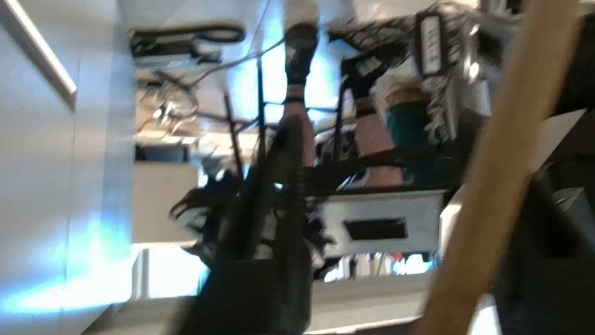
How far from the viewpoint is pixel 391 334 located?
1022 millimetres

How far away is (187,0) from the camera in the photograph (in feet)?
3.833

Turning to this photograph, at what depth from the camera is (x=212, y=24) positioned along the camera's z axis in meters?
1.298

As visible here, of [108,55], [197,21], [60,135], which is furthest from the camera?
[197,21]

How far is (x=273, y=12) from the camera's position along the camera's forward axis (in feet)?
4.049

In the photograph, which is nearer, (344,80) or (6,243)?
(6,243)

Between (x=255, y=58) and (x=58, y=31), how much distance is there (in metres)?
1.001

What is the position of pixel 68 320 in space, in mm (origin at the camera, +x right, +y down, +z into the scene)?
(-320, 215, 646)

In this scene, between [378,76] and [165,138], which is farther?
[165,138]

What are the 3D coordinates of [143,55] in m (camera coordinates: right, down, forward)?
(-0.477, -0.352, 1.383)

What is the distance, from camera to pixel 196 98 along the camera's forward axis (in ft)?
6.336

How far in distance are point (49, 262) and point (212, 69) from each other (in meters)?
1.177

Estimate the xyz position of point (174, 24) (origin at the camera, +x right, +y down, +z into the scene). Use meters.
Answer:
(-0.359, -0.423, 1.286)

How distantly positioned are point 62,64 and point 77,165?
17.0 cm

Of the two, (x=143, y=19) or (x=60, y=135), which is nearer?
(x=60, y=135)

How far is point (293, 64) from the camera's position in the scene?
1.390 metres

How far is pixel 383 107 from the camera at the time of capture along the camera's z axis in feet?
5.411

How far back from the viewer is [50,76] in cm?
52.7

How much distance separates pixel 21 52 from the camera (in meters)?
0.437

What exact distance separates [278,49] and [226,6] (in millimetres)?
303

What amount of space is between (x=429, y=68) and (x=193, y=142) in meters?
2.513

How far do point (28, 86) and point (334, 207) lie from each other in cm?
34.1

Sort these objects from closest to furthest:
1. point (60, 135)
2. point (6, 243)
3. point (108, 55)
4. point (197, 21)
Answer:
point (6, 243)
point (60, 135)
point (108, 55)
point (197, 21)
